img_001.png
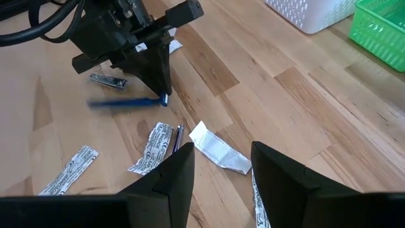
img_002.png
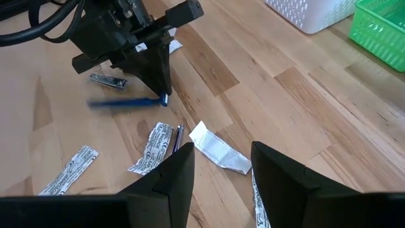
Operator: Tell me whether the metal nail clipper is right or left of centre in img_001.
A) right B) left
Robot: B
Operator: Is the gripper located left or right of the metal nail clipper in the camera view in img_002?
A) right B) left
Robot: A
